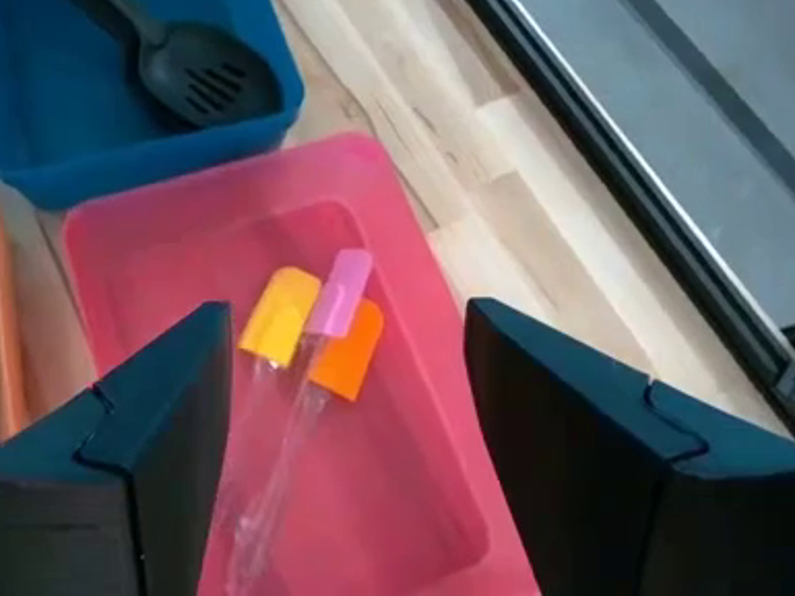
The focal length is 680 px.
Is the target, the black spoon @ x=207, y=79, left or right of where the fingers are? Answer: Left.
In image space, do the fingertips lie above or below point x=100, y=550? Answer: The fingertips appear above point x=100, y=550 in the image.
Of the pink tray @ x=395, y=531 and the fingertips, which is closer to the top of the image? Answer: The fingertips are closer to the top edge than the pink tray @ x=395, y=531.
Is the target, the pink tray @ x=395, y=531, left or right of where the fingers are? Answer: Right.
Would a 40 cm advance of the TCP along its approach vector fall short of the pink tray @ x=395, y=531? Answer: no
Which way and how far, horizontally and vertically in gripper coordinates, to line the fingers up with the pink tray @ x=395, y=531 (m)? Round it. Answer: Shift 0.04 m to the right and 0.24 m down.
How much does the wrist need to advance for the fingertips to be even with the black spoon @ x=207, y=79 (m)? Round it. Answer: It's 0.35 m.
